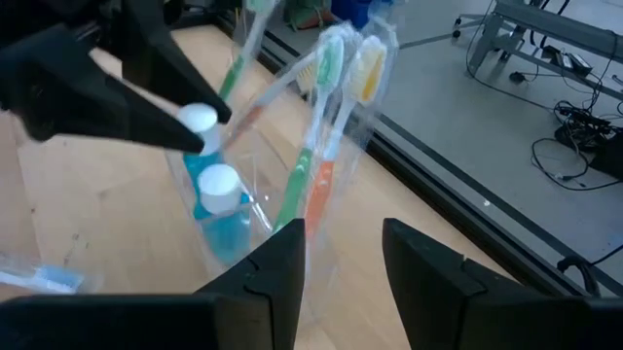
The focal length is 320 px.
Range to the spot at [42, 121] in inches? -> Looks like 5.8in.
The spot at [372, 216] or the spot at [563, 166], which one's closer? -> I'd say the spot at [372, 216].
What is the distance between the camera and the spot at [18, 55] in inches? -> Roughly 4.8in.
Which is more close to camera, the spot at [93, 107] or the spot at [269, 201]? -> I'd say the spot at [93, 107].
